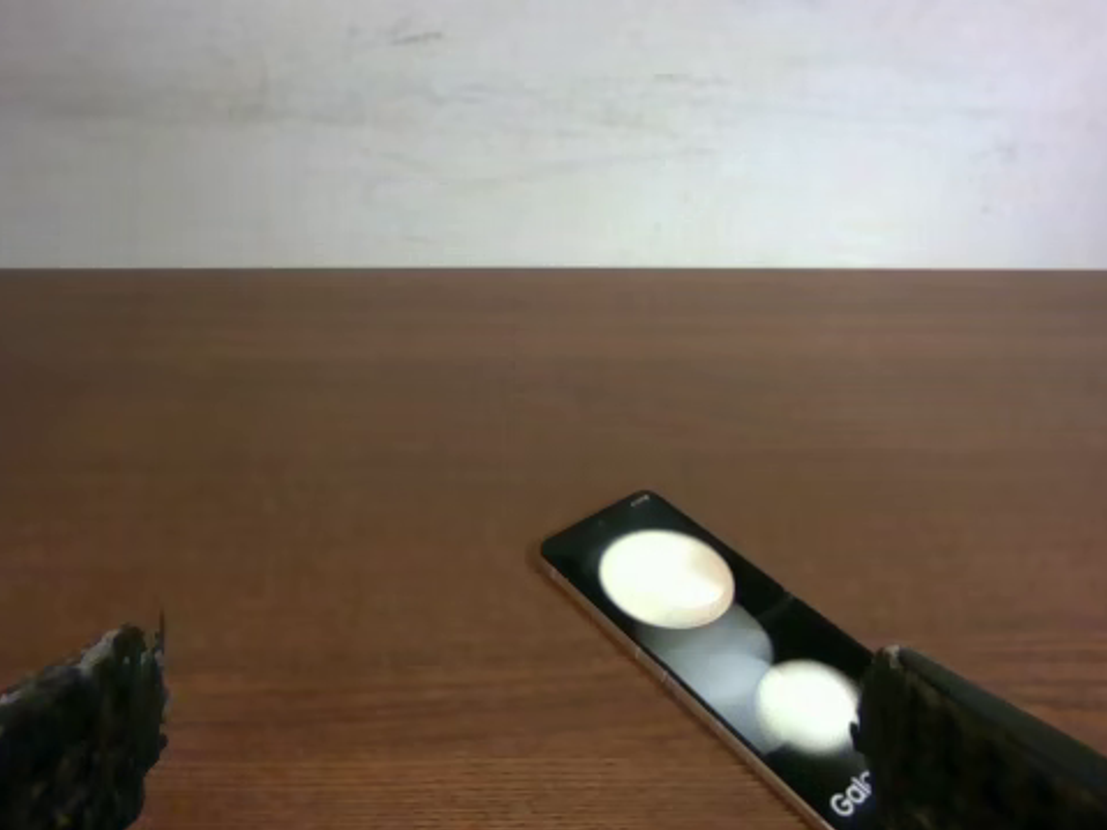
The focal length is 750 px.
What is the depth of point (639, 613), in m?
0.30
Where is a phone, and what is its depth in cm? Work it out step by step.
Pixel: (752, 660)
Opposite edges: (599, 512), (864, 760)
Size in pixels = √((864 − 599)² + (760 − 512)²) = 363 px
Actual size ≈ 14.5 cm
Distance from the camera = focal length × actual size / size in pixels = 750 × 14.5 / 363 = 30.0 cm
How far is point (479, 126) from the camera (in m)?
0.55
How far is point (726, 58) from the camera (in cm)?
53.3
